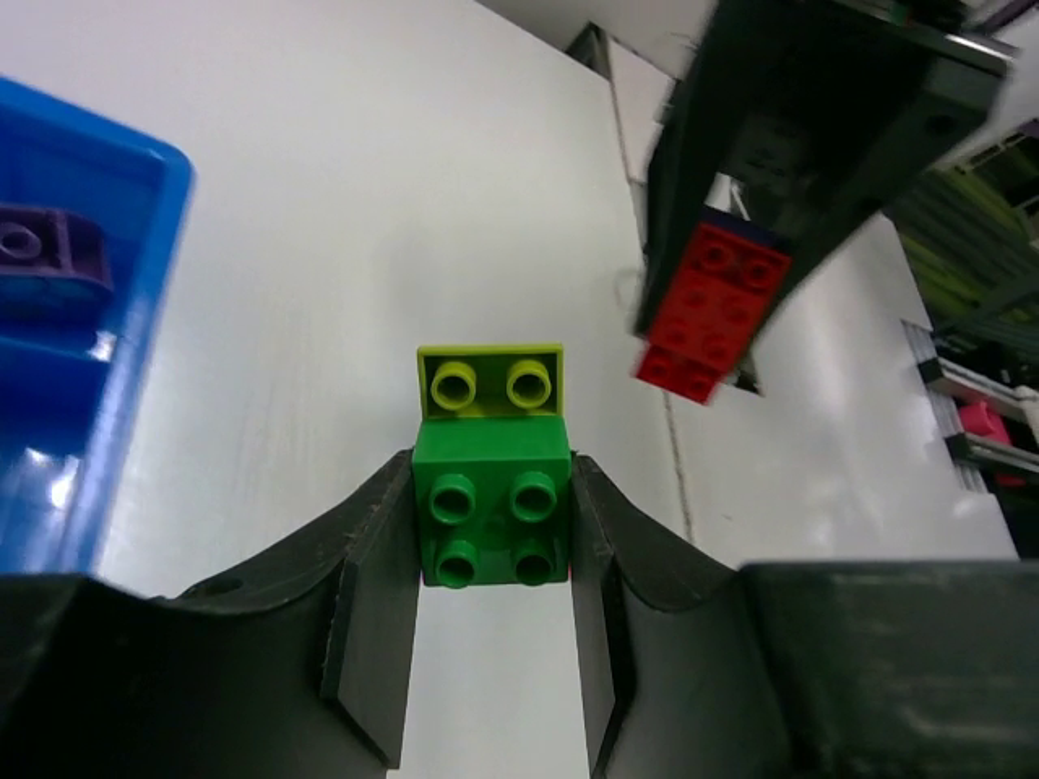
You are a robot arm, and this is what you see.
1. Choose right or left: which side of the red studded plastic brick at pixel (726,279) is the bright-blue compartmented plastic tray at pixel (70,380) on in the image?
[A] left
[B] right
A
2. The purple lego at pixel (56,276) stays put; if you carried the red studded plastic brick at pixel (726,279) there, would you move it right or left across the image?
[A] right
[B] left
B
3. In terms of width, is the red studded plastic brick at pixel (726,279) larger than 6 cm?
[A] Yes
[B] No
B
